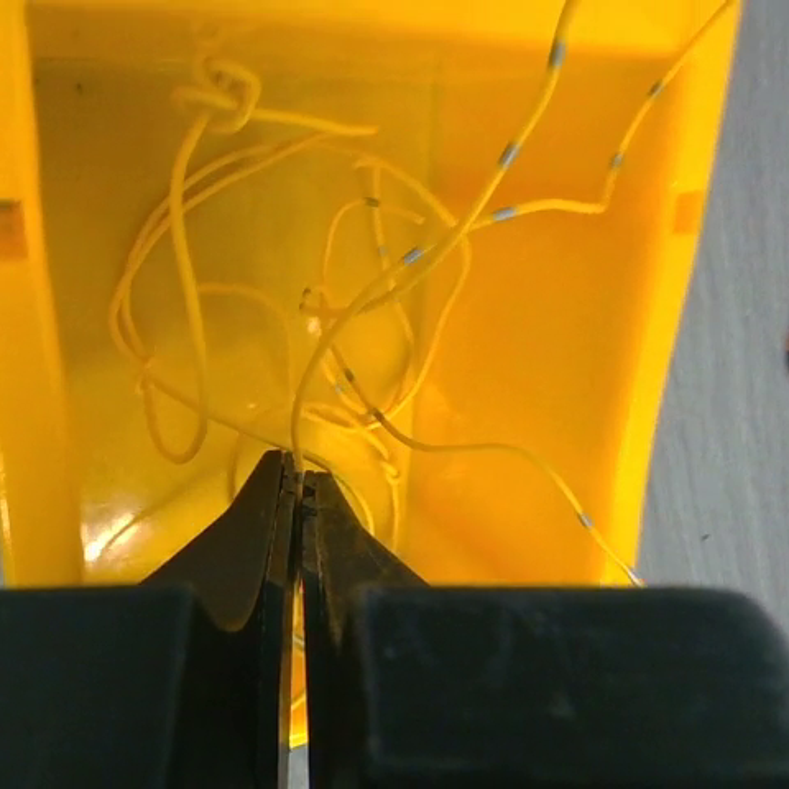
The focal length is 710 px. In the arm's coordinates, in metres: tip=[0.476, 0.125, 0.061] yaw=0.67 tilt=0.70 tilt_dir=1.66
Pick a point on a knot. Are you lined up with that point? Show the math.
Knot: at (227, 86)
Spot straight below the gripper: (235, 426)
Error right in the picture ~ -0.001 m
Error up in the picture ~ 0.081 m
Picture right, in the arm's axes = (cos(yaw), sin(yaw)) = (cos(0.67), sin(0.67)) = (0.784, 0.621)
Picture up, in the arm's axes = (-sin(yaw), cos(yaw)) = (-0.621, 0.784)
Move = error right * picture right + error up * picture up = -0.001 * (0.784, 0.621) + 0.081 * (-0.621, 0.784) = (-0.051, 0.063) m
Goal = tip + move = (0.476, 0.125) + (-0.051, 0.063) = (0.425, 0.188) m
Distance to move = sqrt((-0.051)**2 + 0.063**2) = 0.081 m
Lined up (within 0.02 m)? 0.081 >= 0.02, so no
